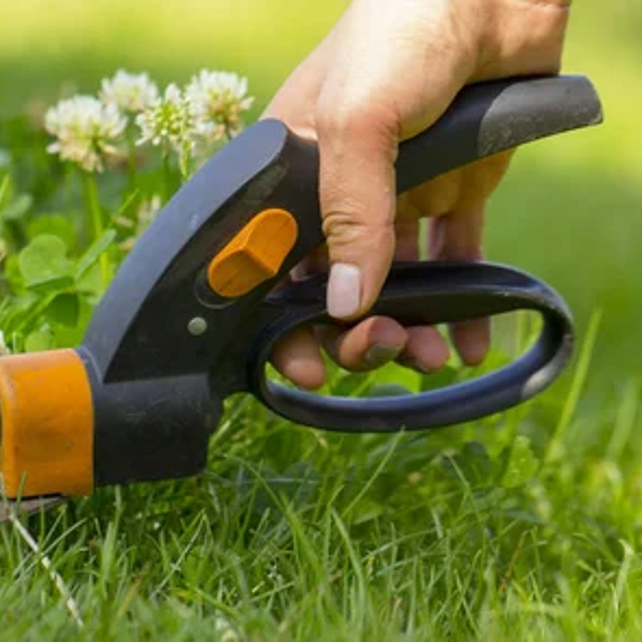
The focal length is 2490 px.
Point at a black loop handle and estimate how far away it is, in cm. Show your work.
Pixel: (423, 305)
Edges: (249, 375), (571, 323)
Apparent size = √((571 − 249)² + (375 − 323)²) = 326 px
Physical size ≈ 10.6 cm
Depth = focal length × physical size ÷ apparent size = 2490 × 10.6 ÷ 326 = 81.0 cm
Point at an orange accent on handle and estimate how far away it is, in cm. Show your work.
Pixel: (42, 425)
Edges: (38, 353), (46, 492)
Apparent size = √((46 − 38)² + (492 − 353)²) = 139 px
Physical size ≈ 4.2 cm
Depth = focal length × physical size ÷ apparent size = 2490 × 4.2 ÷ 139 = 75.2 cm
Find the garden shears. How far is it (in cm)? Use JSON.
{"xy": [192, 347], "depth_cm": 76.5}
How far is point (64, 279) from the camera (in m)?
0.883
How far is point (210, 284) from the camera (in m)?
0.754
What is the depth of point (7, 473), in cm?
74.9
